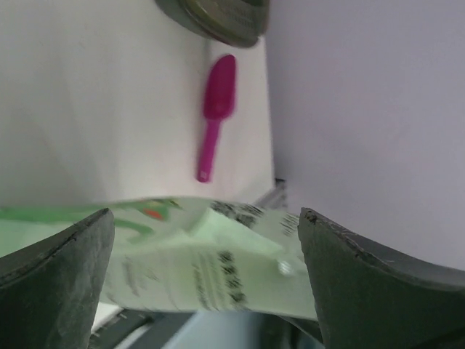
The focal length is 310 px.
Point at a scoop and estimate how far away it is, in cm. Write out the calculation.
Location: (219, 103)
Edges: (209, 181), (225, 54)
Size in pixels = √((225 − 209)² + (181 − 54)²) = 128 px
Real size ≈ 22.7 cm
Distance = focal length × real size ÷ size in pixels = 310 × 22.7 ÷ 128 = 55.0 cm
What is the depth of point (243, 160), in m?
0.709
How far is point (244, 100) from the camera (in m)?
0.696
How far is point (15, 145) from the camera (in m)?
0.323
